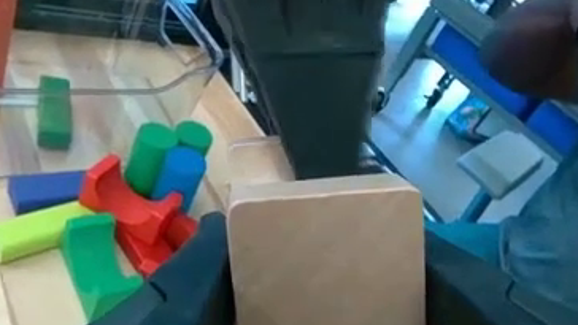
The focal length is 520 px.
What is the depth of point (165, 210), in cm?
34.4
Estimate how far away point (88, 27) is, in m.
0.52
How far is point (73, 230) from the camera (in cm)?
32.0
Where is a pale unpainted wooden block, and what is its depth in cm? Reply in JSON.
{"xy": [324, 279], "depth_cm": 8.0}
